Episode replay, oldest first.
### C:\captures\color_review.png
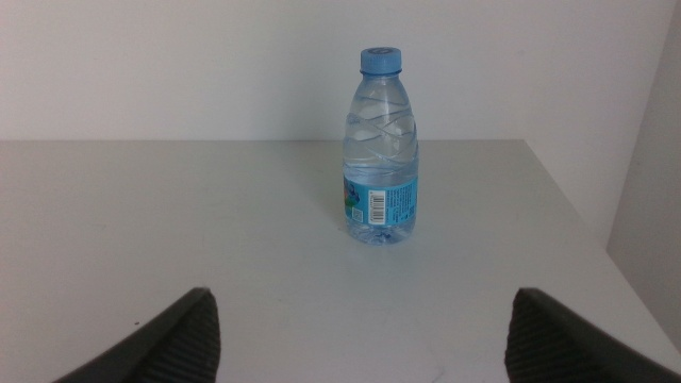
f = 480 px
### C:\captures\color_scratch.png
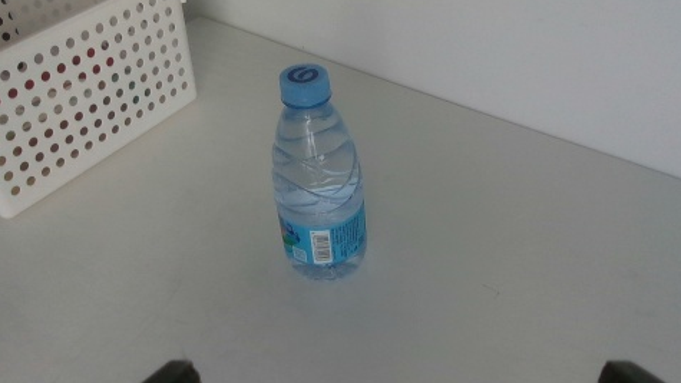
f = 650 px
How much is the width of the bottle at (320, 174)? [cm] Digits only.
6.1
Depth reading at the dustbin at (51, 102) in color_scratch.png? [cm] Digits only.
54.7
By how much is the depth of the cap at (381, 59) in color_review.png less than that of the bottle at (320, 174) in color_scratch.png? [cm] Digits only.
8.4
